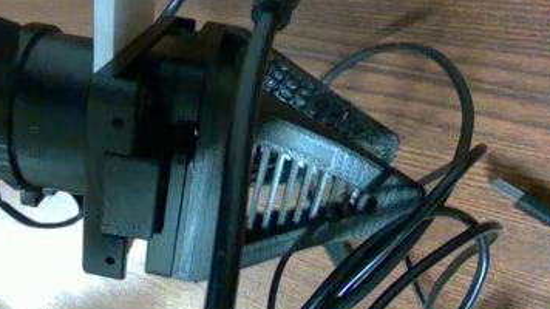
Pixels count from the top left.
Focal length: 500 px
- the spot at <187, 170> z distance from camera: 14 cm.
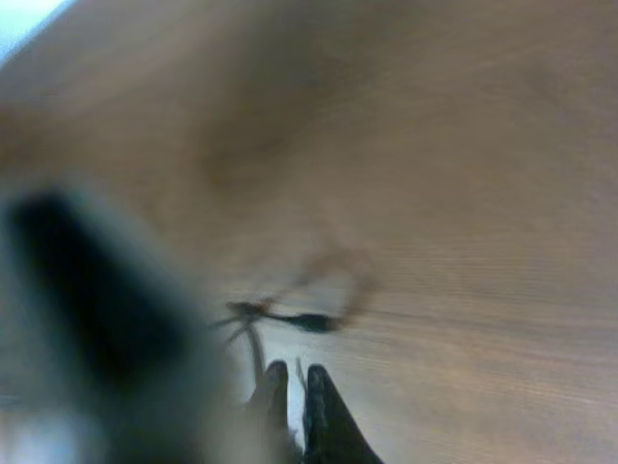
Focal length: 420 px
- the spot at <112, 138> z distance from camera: 52 cm.
